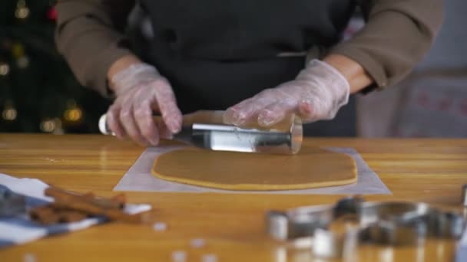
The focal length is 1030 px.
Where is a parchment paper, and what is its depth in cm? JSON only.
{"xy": [162, 185], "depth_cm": 131.8}
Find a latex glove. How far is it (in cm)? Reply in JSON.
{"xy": [296, 98], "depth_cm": 152.3}
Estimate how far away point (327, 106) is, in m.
1.583
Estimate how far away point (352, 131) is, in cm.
196.2
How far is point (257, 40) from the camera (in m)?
1.785
